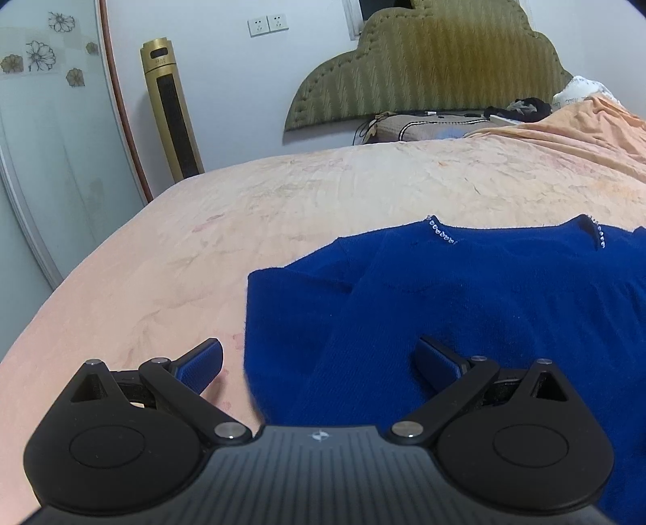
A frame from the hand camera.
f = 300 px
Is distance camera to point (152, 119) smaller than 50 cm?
Nope.
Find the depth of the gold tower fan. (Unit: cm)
Approx. 89.7 cm.
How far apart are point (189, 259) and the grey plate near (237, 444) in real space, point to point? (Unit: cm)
Not in the image.
